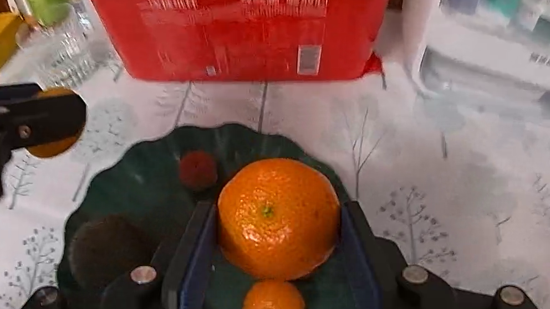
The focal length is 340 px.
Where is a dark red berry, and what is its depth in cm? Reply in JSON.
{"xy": [198, 170], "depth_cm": 26.4}
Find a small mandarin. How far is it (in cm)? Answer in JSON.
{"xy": [274, 307], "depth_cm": 19.0}
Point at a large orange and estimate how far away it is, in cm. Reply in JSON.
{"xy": [280, 217], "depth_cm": 10.7}
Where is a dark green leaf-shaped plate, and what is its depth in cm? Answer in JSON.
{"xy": [122, 178], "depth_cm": 26.8}
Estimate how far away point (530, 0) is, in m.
0.234
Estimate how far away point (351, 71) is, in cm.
35.0
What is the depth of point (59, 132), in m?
0.119
